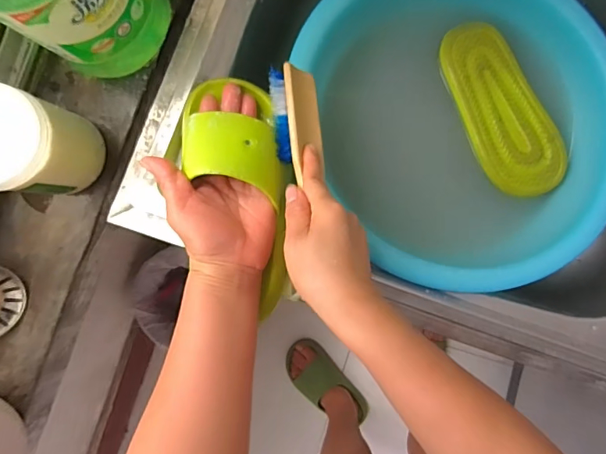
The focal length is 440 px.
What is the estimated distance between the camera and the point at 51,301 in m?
0.468

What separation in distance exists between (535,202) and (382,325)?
298mm

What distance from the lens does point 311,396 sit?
1.078 m

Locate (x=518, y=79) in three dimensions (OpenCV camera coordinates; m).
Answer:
(0.256, -0.175, 0.477)

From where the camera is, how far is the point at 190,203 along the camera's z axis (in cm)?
36.6

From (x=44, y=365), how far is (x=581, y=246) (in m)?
0.548

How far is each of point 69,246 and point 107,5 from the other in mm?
232

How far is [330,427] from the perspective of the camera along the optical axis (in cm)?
96.0

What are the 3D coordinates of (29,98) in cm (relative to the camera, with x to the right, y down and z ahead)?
(-20.8, -10.1, 37.4)

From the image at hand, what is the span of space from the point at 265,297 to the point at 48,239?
9.07 inches

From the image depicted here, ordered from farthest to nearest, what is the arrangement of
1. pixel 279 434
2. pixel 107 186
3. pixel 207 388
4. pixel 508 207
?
pixel 279 434, pixel 508 207, pixel 107 186, pixel 207 388

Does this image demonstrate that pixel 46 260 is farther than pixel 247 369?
Yes

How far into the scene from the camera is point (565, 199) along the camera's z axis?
0.467 m

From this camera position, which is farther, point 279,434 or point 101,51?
point 279,434

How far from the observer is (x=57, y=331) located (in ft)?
1.559

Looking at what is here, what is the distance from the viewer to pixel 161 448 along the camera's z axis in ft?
0.988

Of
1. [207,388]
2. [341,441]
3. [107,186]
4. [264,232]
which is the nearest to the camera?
[207,388]

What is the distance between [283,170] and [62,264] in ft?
0.789

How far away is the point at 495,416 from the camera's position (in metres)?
0.305

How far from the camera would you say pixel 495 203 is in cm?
52.9

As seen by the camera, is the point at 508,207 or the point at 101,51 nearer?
the point at 101,51

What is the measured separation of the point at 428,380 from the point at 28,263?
15.54 inches

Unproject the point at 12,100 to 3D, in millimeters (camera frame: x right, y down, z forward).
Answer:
(-218, -99, 371)
